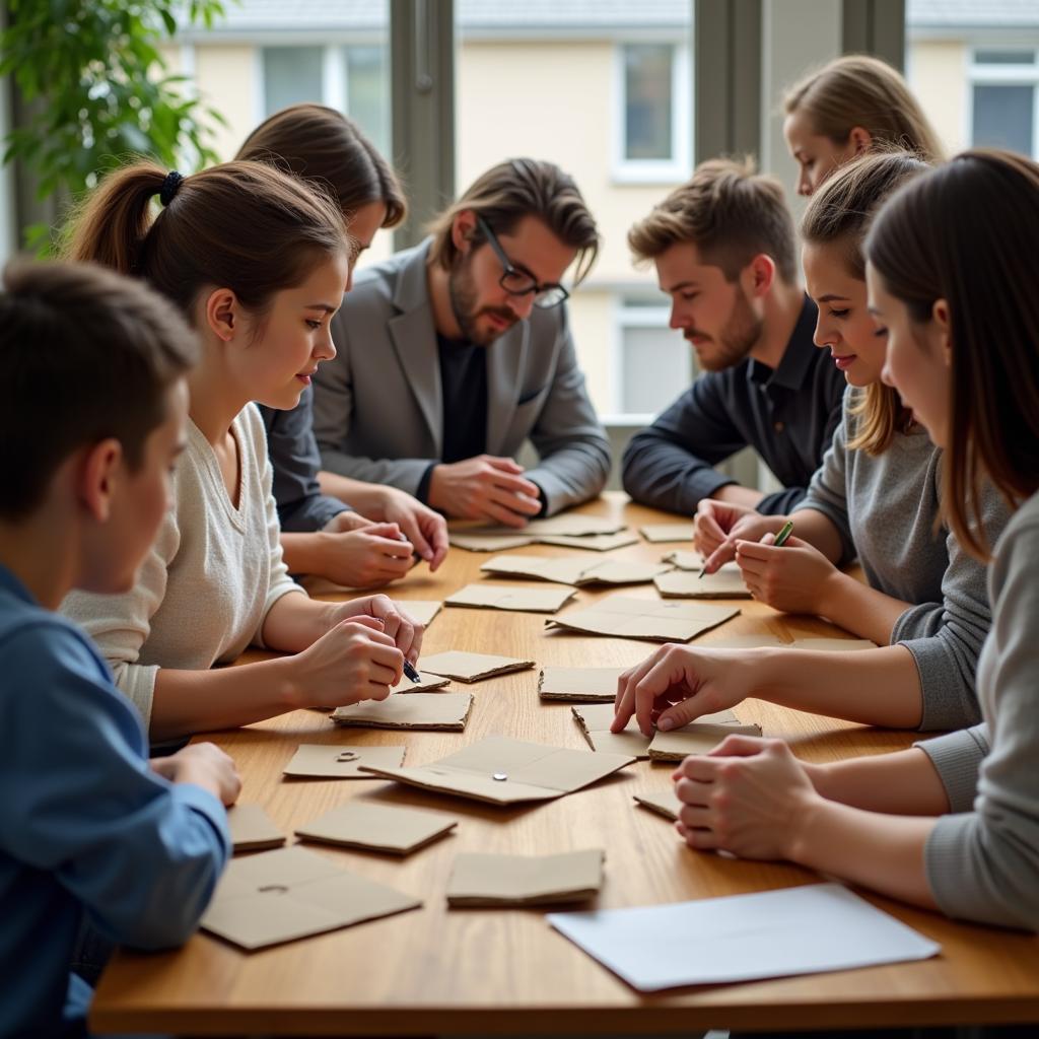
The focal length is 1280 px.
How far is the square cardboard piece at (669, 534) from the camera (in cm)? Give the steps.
Edge pixels: (641, 534), (693, 530)
Actual size ≈ 10.2 cm
Size in the image = √((693 − 641)² + (534 − 530)²) = 52 px
Depth = focal length × actual size / size in the image = 1280 × 10.2 / 52 = 251.1 cm
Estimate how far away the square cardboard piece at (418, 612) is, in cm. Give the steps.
Edge pixels: (395, 604), (443, 606)
Actual size ≈ 7.0 cm
Size in the image = √((443 − 395)² + (606 − 604)²) = 48 px
Depth = focal length × actual size / size in the image = 1280 × 7.0 / 48 = 186.7 cm
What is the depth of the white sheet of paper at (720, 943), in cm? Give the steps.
Edge pixels: (550, 919), (939, 951)
Actual size ≈ 27.8 cm
Size in the image = √((939 − 550)² + (951 − 919)²) = 390 px
Depth = focal length × actual size / size in the image = 1280 × 27.8 / 390 = 91.2 cm
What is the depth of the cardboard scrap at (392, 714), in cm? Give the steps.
Edge pixels: (333, 711), (470, 711)
Actual size ≈ 15.1 cm
Size in the image = 470 − 333 = 137 px
Depth = focal length × actual size / size in the image = 1280 × 15.1 / 137 = 141.1 cm
